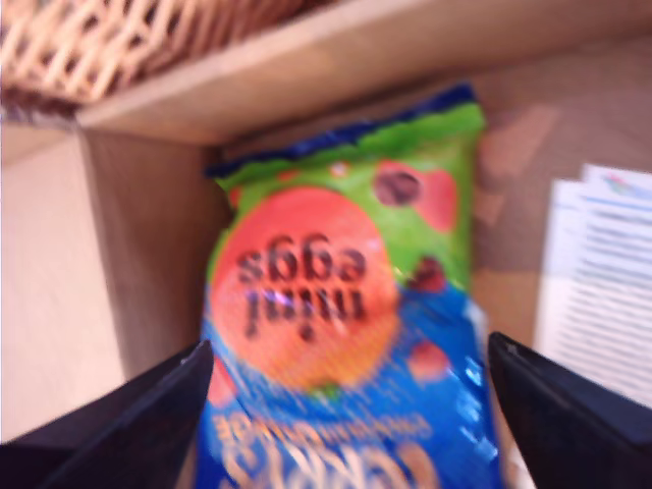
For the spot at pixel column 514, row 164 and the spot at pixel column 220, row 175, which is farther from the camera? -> spot at pixel column 220, row 175
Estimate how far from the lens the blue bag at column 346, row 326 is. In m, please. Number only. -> 0.14
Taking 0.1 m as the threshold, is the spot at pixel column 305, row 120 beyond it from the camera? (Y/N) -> Y
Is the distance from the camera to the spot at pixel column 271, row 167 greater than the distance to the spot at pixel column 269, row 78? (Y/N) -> Y
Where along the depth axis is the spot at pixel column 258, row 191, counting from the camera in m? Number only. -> 0.16
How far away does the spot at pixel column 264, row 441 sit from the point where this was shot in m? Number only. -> 0.14
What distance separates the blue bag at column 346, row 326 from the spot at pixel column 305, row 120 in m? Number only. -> 0.09
